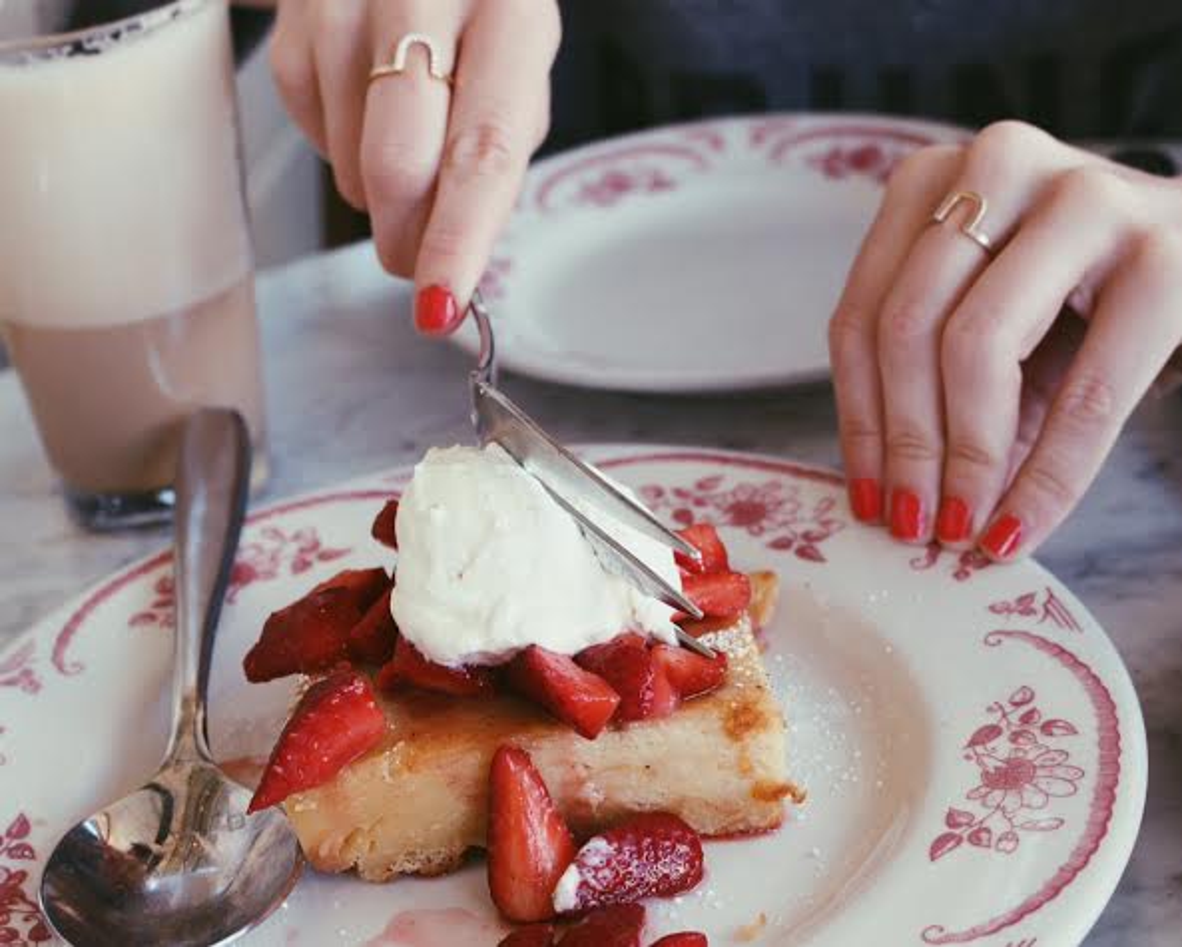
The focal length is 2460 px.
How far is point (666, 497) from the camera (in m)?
0.668
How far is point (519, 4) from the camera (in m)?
0.649
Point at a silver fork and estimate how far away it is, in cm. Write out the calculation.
Position in the image: (573, 483)
Edges: (469, 308), (712, 654)
Span in pixels = sqrt((712 - 469)**2 + (654 - 308)**2) = 423 px
Physical span ~ 9.9 cm
Distance from the camera = focal length * physical span / span in pixels = 2460 * 9.9 / 423 = 57.6 cm
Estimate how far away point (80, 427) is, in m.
0.698
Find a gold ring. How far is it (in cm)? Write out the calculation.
Position in the image: (405, 50)
Edges: (369, 72), (441, 56)
Span in pixels = sqrt((441 - 369)**2 + (72 - 56)**2) = 74 px
Physical span ~ 1.9 cm
Distance from the camera = focal length * physical span / span in pixels = 2460 * 1.9 / 74 = 63.2 cm
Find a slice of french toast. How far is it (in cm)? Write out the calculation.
Position in the image: (579, 772)
Edges: (292, 820), (782, 724)
Span in pixels = sqrt((782 - 292)**2 + (820 - 724)**2) = 499 px
Physical span ~ 11.5 cm
Distance from the camera = focal length * physical span / span in pixels = 2460 * 11.5 / 499 = 56.7 cm
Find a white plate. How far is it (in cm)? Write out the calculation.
Position in the image: (692, 250)
Edges: (457, 337), (963, 134)
Span in pixels = sqrt((963 - 457)**2 + (337 - 134)**2) = 545 px
Physical span ~ 18.1 cm
Distance from the camera = focal length * physical span / span in pixels = 2460 * 18.1 / 545 = 81.7 cm
